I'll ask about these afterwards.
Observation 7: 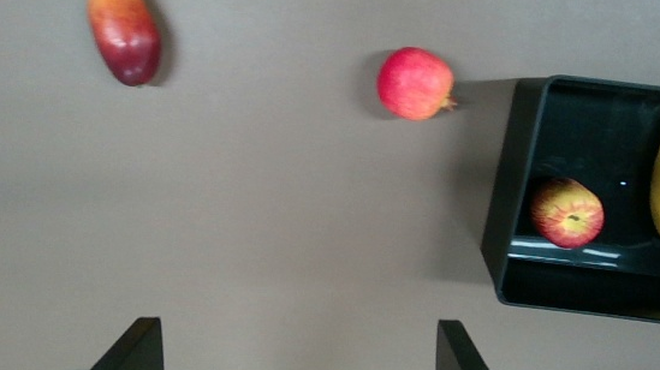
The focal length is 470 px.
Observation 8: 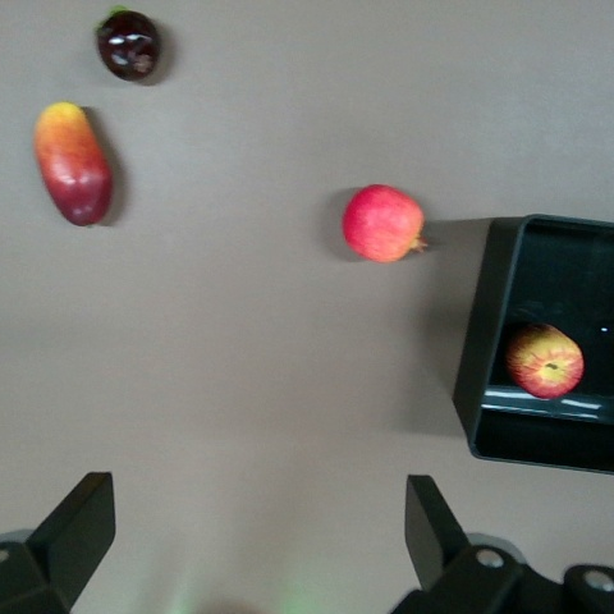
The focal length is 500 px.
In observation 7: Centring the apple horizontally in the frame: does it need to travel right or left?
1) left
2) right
1
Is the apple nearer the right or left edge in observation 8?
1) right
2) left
1
